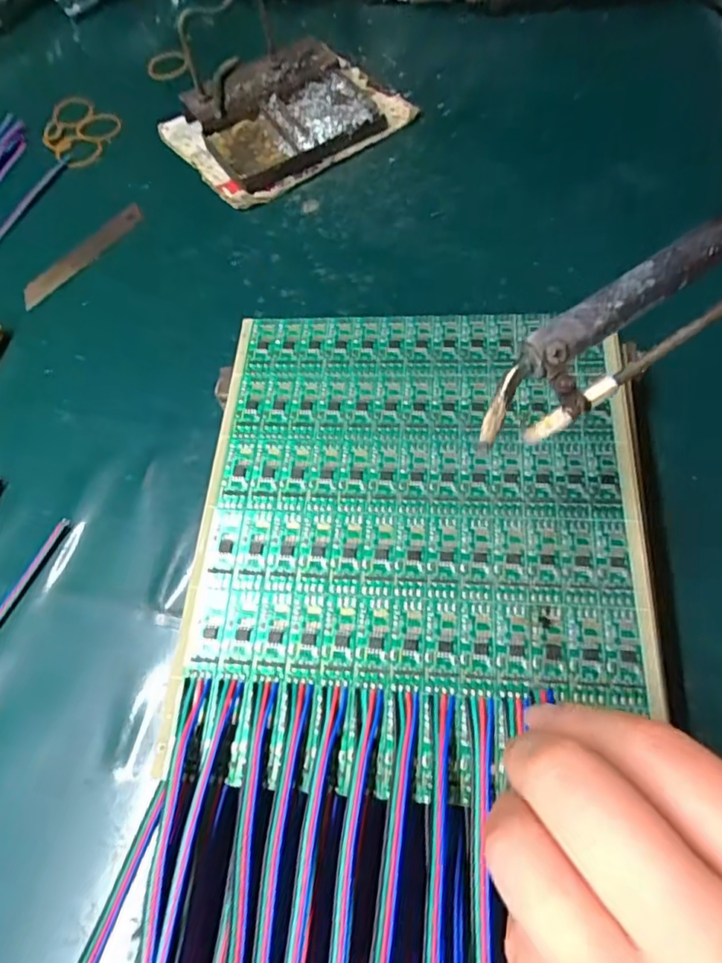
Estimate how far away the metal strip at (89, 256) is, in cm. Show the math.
Edge pixels: (24, 302), (140, 210)
True size ≈ 9.5 cm
Size in pixels = √((140 - 24)² + (302 - 210)²) = 148 px
Focal length ≈ 590 px
Depth = focal length · true size / size in pixels = 590 · 9.5 / 148 = 37.9 cm
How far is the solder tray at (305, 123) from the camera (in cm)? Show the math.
Edge pixels: (158, 130), (419, 111)
True size ≈ 18.2 cm
Size in pixels = √((419 - 158)² + (130 - 111)²) = 262 px
Depth = focal length · true size / size in pixels = 590 · 18.2 / 262 = 41.0 cm
